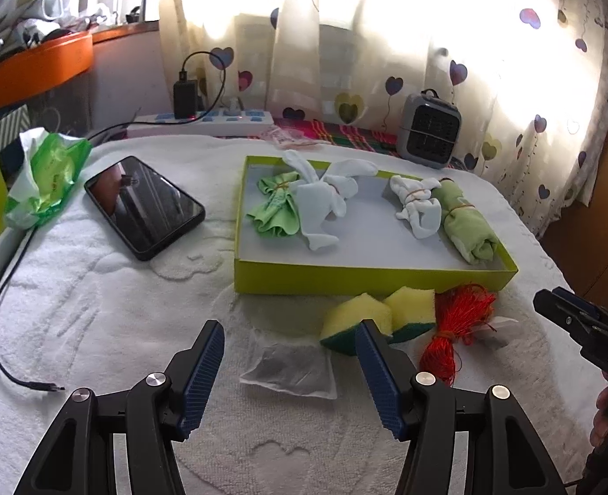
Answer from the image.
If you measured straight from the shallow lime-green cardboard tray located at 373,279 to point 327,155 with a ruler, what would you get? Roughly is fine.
0.25 m

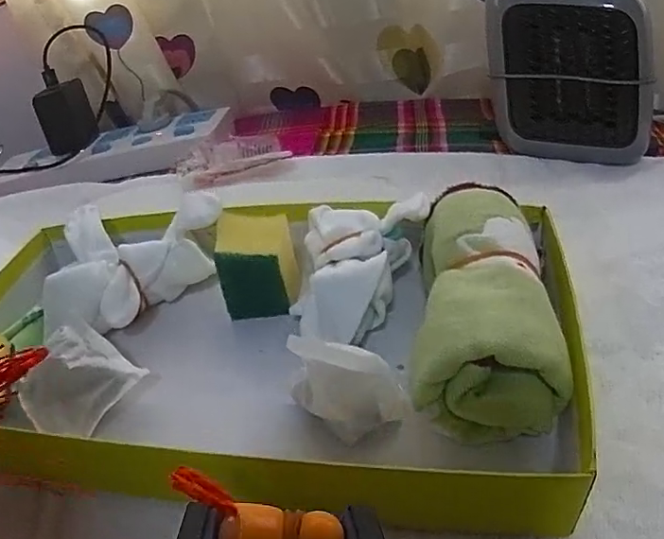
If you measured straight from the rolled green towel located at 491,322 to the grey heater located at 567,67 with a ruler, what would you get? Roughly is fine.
0.27 m

